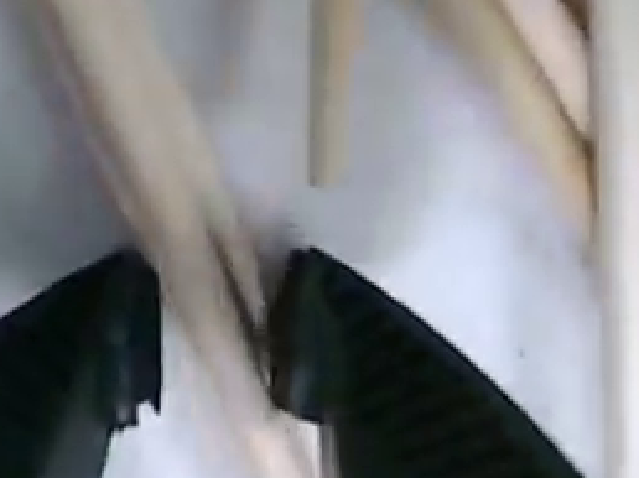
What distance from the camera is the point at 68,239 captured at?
0.13 m

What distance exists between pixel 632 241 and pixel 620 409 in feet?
0.08

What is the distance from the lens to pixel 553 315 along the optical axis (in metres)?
0.15

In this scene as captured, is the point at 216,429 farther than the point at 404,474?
Yes

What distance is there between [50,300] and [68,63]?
2.6 centimetres

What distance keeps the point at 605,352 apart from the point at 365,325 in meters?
0.04

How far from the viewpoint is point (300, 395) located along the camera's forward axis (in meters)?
0.12

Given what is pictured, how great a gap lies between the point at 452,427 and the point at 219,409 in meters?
0.04

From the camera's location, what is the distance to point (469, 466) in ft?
0.33

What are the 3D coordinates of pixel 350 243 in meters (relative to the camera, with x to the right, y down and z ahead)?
(0.004, 0.001, 0.134)

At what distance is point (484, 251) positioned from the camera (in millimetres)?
140

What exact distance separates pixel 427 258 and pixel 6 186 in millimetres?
51

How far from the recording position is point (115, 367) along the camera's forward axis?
11.6cm

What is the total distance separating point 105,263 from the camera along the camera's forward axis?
127 millimetres

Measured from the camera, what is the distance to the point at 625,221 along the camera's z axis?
0.455ft

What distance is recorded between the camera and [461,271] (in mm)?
140

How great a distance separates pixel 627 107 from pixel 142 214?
5.8 centimetres

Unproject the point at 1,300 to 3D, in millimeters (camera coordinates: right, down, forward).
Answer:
(-37, 7, 128)

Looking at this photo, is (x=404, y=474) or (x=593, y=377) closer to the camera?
(x=404, y=474)

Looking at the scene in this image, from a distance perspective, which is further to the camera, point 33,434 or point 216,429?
point 216,429

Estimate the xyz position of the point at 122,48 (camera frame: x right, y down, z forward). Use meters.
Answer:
(-0.021, -0.020, 0.117)
